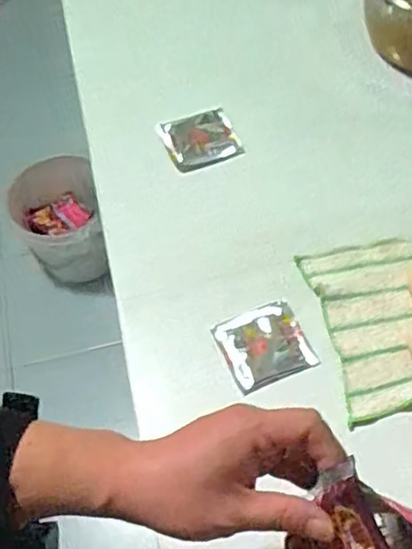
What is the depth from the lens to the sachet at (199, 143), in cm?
69.8
